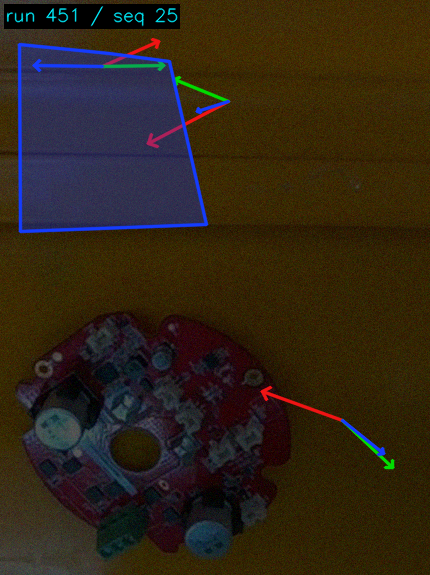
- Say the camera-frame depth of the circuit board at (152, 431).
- 22 centimeters
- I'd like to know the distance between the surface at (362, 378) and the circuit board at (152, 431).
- 8 centimeters
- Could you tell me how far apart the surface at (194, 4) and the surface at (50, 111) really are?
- 8 centimeters
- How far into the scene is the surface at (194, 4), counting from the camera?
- 20 centimeters
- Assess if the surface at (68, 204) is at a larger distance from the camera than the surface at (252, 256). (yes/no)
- no
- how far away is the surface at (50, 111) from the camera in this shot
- 15 centimeters
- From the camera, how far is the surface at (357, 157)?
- 15 centimeters
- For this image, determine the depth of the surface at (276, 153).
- 15 centimeters
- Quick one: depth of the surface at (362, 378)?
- 23 centimeters
